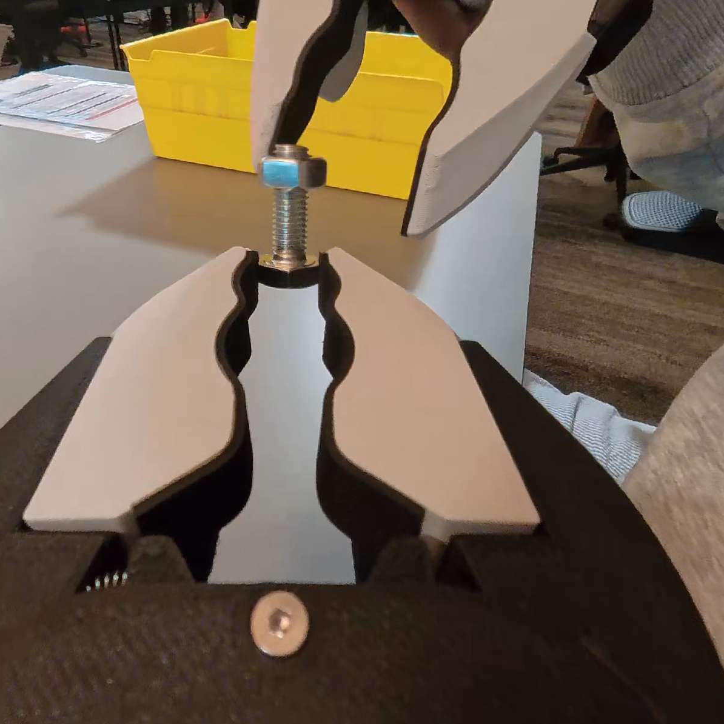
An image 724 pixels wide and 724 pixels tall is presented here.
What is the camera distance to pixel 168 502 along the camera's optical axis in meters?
0.066

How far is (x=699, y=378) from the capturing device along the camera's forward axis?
24.7 centimetres

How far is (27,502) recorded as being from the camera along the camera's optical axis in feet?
0.207

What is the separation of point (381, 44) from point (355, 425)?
546 millimetres

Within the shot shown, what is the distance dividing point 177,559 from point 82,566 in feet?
0.037

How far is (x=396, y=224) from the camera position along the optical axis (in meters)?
0.392

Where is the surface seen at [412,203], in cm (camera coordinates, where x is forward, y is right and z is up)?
(11.8, 1.2, 4.0)

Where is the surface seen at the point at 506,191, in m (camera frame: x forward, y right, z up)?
(0.456, 0.129, 0.162)

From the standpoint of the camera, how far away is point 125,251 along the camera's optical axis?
322 mm

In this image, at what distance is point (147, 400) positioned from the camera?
0.078 meters

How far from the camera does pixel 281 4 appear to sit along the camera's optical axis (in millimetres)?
114

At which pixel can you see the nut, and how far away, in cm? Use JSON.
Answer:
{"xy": [291, 174], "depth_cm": 11.4}

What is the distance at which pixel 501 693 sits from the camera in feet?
0.173
